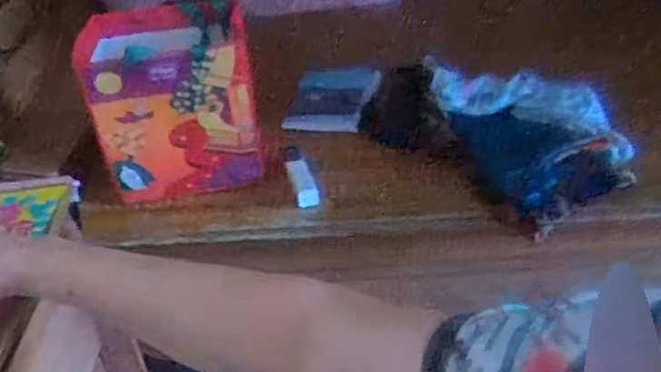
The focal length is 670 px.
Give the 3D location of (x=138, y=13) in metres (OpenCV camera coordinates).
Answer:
(-0.328, -0.295, 1.140)

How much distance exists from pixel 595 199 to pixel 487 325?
712 millimetres

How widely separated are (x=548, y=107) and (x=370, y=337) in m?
0.871

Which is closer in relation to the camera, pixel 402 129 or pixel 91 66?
pixel 91 66

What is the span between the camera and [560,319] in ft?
1.053

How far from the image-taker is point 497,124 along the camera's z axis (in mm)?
1148

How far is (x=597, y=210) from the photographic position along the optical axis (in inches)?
38.96

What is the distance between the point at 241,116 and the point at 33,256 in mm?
586

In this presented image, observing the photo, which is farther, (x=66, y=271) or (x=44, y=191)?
(x=44, y=191)

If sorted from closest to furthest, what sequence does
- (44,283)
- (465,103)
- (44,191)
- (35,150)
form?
(44,283)
(44,191)
(465,103)
(35,150)

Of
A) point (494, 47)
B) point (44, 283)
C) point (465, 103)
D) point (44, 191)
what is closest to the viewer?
point (44, 283)

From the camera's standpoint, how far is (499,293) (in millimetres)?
1074

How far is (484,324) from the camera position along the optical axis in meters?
0.348

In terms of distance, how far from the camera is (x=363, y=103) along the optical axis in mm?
1244

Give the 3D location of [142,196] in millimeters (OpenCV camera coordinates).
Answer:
(-297, 16, 1053)

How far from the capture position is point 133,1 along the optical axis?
208.8 centimetres

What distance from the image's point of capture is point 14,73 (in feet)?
4.678

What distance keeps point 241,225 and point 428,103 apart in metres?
0.415

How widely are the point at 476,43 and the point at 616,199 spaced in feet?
1.516

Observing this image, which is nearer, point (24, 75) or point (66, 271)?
point (66, 271)

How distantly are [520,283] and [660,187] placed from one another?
255 millimetres

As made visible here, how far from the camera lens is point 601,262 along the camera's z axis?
3.416 ft

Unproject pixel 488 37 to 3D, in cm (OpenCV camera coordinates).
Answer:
(31.5, -29.5, 132.6)
